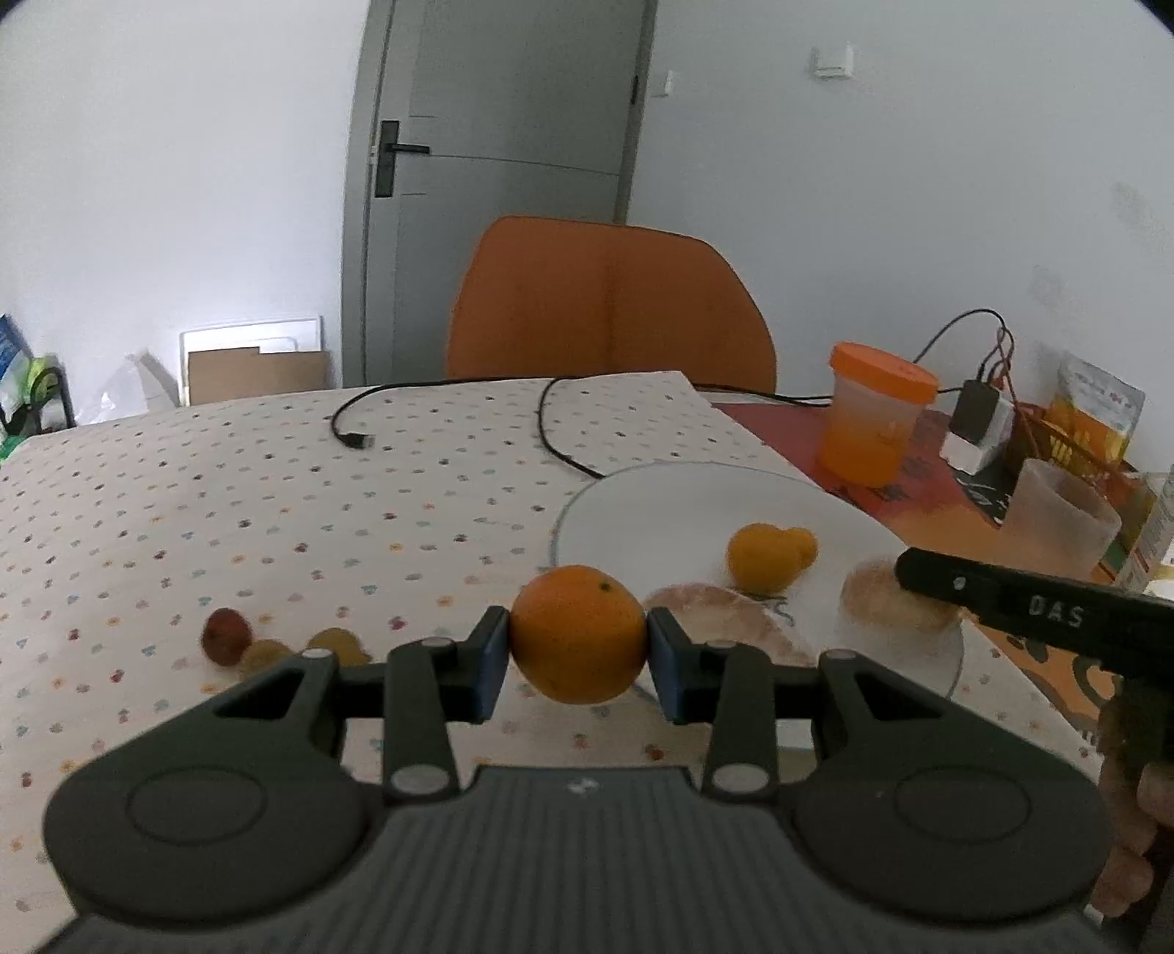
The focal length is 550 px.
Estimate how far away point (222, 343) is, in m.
1.314
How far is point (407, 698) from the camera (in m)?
0.081
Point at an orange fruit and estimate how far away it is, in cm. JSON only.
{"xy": [577, 627], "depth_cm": 13.8}
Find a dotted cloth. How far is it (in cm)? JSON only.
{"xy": [140, 525], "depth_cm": 25.4}
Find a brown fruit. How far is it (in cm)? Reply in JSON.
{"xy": [226, 637], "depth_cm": 18.6}
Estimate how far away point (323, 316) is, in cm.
143.8
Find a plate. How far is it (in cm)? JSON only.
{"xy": [654, 525], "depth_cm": 29.6}
